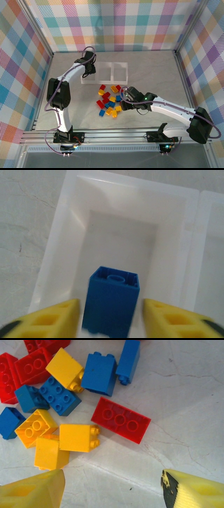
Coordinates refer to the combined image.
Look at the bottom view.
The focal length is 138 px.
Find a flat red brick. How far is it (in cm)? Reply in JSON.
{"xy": [120, 419], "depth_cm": 16.2}
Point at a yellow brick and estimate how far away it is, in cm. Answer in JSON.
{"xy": [77, 438], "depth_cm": 16.0}
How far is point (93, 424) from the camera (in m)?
0.19
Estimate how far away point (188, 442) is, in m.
0.17
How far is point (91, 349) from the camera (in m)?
0.19
